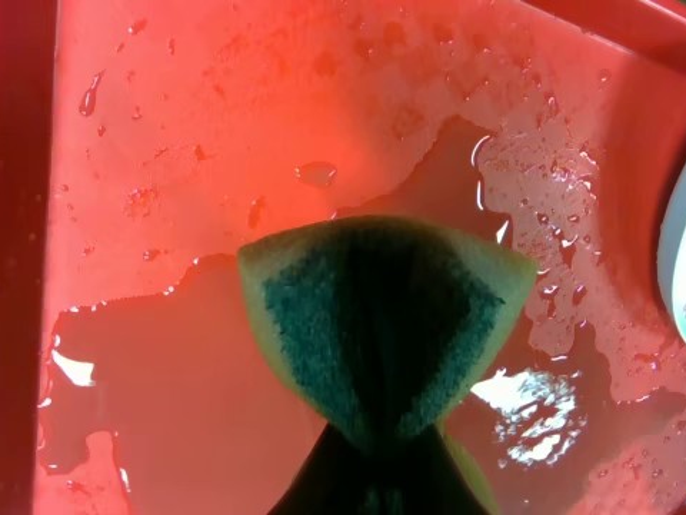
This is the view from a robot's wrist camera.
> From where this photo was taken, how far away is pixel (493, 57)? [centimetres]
15.5
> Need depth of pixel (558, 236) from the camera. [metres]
0.188
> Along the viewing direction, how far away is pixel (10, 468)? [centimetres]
16.4
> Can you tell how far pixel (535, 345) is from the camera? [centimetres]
20.8
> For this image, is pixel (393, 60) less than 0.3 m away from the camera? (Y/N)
Y
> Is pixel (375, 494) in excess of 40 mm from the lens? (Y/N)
Y
